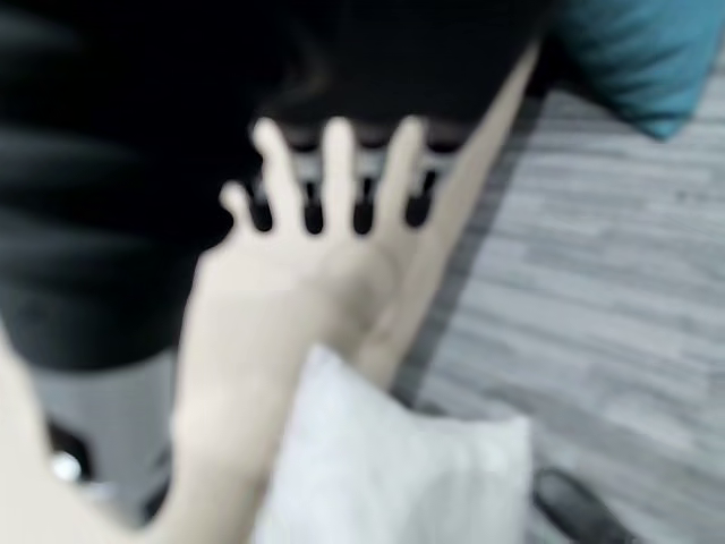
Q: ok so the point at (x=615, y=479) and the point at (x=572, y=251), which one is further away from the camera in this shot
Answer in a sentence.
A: Of the point at (x=615, y=479) and the point at (x=572, y=251), the more distant from the viewpoint is the point at (x=572, y=251).
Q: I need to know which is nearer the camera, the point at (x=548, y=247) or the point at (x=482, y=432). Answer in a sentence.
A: The point at (x=548, y=247) and the point at (x=482, y=432) differ in depth, and the closer of them is the point at (x=482, y=432).
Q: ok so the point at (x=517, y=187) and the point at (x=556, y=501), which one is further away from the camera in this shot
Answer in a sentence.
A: As for the point at (x=517, y=187) and the point at (x=556, y=501), the farther away is the point at (x=517, y=187).
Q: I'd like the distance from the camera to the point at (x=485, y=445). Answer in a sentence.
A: The estimated depth of the point at (x=485, y=445) from the camera is 459 mm.
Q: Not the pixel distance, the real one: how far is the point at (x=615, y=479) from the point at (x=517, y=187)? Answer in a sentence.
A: The distance of the point at (x=615, y=479) from the point at (x=517, y=187) is about 531 mm.
